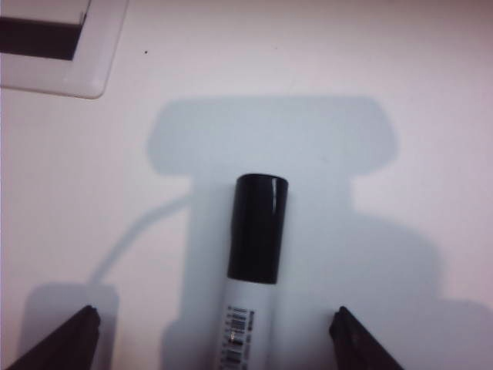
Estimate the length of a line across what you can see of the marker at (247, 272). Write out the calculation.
Physical span ≈ 1.4 cm
Edges: (228, 270), (276, 276)
Span in the image = √((276 − 228)² + (276 − 270)²) = 48 px
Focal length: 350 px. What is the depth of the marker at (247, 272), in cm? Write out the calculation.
Distance from the camera = focal length × physical span / span in the image = 350 × 1.4 / 48 = 10.2 cm
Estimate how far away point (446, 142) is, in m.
0.114
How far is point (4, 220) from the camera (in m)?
0.124
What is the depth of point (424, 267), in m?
0.108
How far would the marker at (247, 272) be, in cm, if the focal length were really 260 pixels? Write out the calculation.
Distance from the camera = focal length × physical span / span in the image = 260 × 1.4 / 48 = 7.6 cm
